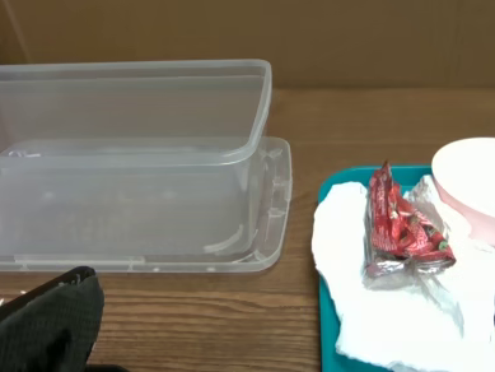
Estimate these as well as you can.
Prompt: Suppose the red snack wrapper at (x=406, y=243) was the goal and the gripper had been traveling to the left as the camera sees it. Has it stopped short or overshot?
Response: overshot

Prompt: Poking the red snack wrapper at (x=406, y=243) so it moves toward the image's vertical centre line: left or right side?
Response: right

